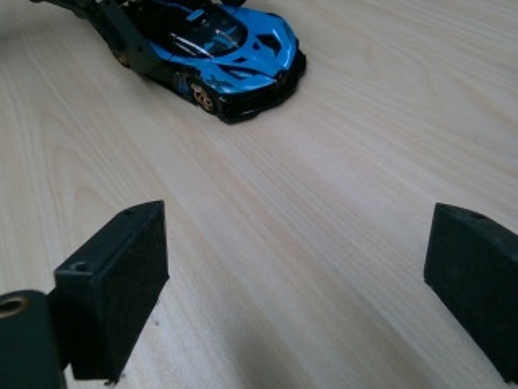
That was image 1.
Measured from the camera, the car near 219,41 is 19.6 cm away.
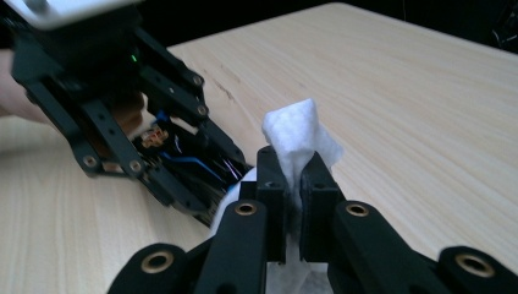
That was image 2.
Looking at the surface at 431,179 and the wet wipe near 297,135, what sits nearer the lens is the wet wipe near 297,135.
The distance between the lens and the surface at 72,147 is 14.0 cm.
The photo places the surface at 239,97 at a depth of 30.6 cm.
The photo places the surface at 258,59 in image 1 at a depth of 18.8 cm.
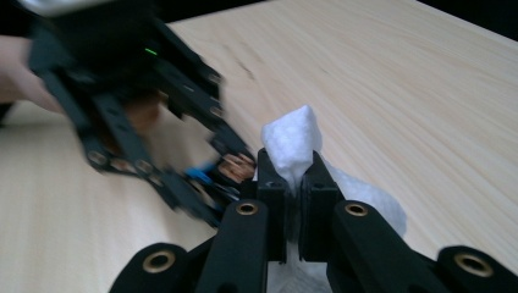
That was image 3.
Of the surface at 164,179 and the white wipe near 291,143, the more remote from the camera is the surface at 164,179.
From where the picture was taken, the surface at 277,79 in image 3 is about 30.7 cm away.
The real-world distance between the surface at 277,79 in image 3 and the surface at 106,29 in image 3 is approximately 20.1 cm.
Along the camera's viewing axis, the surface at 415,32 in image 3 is 36.9 cm out.
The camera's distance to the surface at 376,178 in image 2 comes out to 20.7 cm.
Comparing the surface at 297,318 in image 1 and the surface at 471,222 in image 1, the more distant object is the surface at 297,318 in image 1.
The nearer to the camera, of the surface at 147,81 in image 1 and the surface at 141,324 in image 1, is the surface at 141,324 in image 1.
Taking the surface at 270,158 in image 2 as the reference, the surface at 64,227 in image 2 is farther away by 10.2 cm.
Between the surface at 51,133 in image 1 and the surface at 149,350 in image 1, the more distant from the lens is the surface at 51,133 in image 1.
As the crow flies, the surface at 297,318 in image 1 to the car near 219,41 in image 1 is 15.2 cm.
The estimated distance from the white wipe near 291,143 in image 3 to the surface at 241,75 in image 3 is 24.3 cm.
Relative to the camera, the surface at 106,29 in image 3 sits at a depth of 13.3 cm.
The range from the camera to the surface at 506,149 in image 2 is 21.8 cm.
